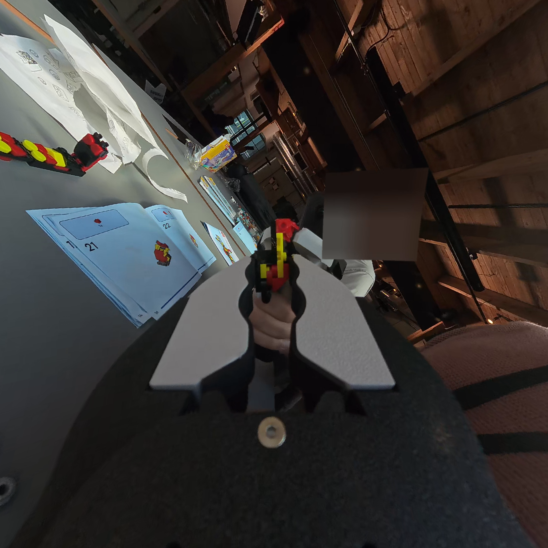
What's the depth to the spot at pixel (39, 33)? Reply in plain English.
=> The camera sees the spot at pixel (39, 33) at a depth of 324 millimeters.
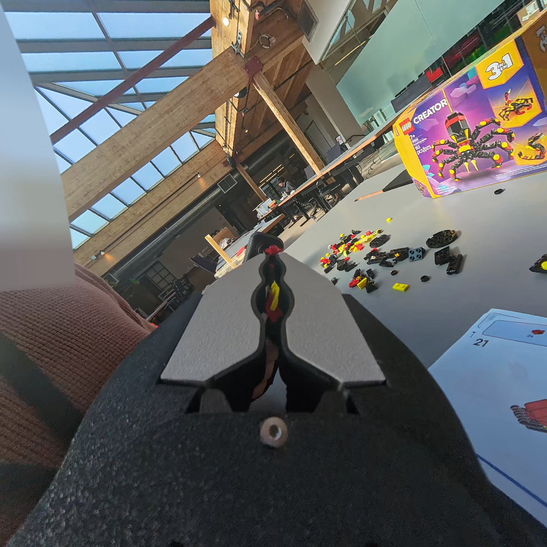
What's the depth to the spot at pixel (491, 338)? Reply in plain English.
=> The camera sees the spot at pixel (491, 338) at a depth of 156 millimeters.
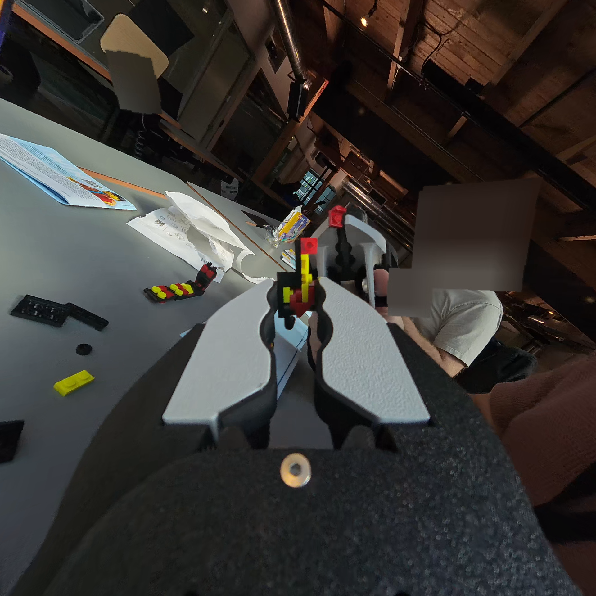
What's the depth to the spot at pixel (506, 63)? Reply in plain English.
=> The camera sees the spot at pixel (506, 63) at a depth of 2446 millimeters.
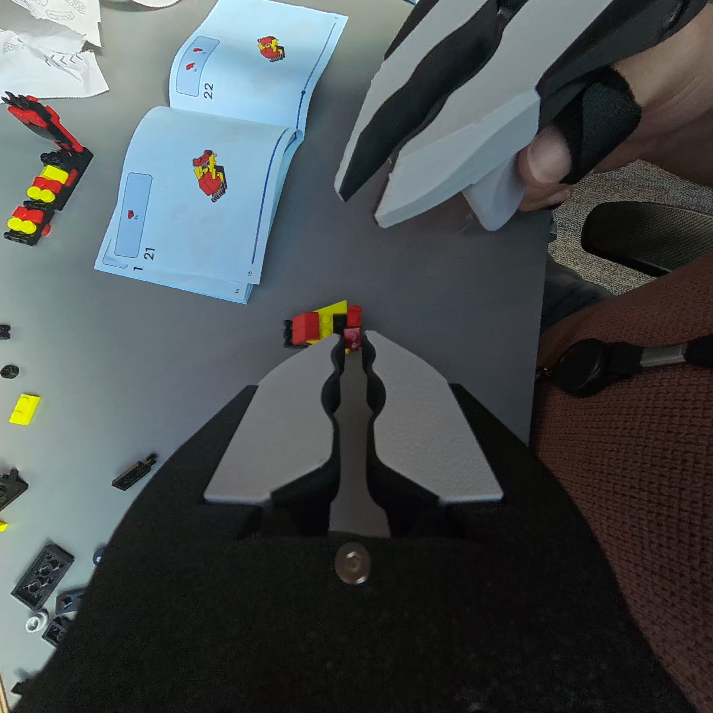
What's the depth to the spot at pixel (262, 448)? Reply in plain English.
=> The camera sees the spot at pixel (262, 448) at a depth of 74 millimeters.
